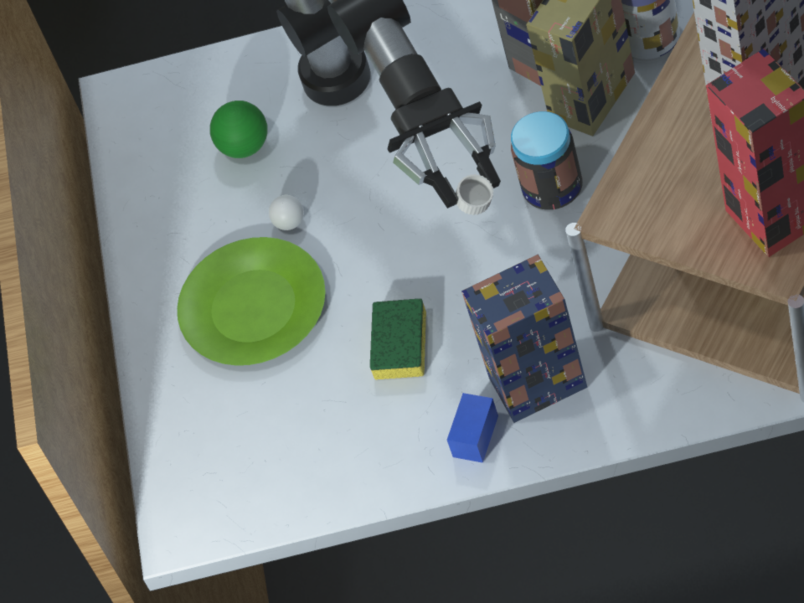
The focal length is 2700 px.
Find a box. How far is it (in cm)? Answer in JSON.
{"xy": [525, 337], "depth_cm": 274.6}
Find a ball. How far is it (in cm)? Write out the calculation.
Location: (238, 129)
Edge pixels: (238, 100), (238, 157)
Span in the image = 157 - 100 = 57 px
Actual span ≈ 6.5 cm
Distance from the camera = focal length * actual span / span in the image = 2700 * 6.5 / 57 = 307.9 cm
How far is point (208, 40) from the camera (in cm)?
446.2
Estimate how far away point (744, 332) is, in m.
2.852
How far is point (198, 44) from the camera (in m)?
4.461
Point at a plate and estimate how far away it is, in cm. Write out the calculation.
Location: (250, 301)
Edge pixels: (184, 334), (318, 267)
Span in the image = sqrt((318 - 184)^2 + (334 - 267)^2) = 150 px
Actual span ≈ 16.7 cm
Distance from the camera = focal length * actual span / span in the image = 2700 * 16.7 / 150 = 300.6 cm
